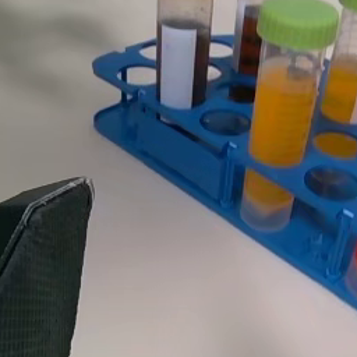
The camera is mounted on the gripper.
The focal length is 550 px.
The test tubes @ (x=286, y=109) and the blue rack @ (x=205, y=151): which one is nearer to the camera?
The test tubes
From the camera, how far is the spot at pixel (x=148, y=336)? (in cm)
About 23.7 cm
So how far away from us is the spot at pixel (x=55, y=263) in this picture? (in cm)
About 8.5 cm
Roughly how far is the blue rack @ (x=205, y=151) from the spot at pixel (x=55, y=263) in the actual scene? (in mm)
About 215 mm
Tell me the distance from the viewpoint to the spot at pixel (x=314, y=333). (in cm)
About 24.0 cm
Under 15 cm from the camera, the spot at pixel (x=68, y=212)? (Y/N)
Y
